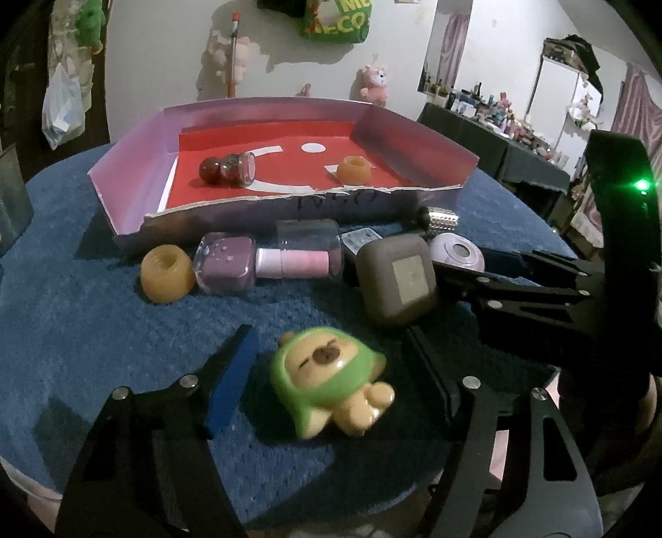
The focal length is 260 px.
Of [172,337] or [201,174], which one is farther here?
[201,174]

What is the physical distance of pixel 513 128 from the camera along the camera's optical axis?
126.8cm

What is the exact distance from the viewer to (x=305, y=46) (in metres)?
0.92

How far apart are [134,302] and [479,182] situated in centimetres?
47.1

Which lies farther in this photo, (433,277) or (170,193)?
(170,193)

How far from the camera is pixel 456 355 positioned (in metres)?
0.13

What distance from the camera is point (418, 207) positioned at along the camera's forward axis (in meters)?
0.21

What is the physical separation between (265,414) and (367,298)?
75 millimetres

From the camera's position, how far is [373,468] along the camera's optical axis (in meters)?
0.08

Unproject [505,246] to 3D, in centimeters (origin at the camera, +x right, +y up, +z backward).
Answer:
(18.8, 1.9, -22.4)

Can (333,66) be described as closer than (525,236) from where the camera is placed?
No

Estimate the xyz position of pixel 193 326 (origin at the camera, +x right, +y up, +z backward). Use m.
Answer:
(-0.072, -0.033, -0.119)

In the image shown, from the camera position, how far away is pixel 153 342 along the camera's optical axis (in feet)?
0.35

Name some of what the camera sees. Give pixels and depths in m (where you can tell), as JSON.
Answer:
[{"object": "green toy", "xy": [331, 379], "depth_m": 0.083}, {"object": "nail polish bottle", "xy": [265, 262], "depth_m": 0.139}, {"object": "dark bottle", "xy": [228, 169], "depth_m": 0.212}, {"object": "blue cloth", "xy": [83, 323]}, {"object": "tray", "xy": [133, 181], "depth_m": 0.163}, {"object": "orange ring", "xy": [168, 272]}]

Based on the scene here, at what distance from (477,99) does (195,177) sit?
6.136 feet

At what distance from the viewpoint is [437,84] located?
1.22m

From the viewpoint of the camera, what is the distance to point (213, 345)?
11.4 centimetres

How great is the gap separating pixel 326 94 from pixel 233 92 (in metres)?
0.51
